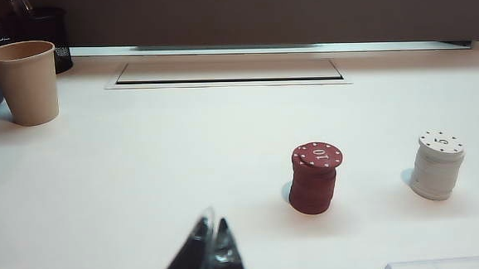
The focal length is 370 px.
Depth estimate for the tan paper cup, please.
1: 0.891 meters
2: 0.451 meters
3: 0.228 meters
2
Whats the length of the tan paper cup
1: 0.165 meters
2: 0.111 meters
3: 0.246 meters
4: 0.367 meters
2
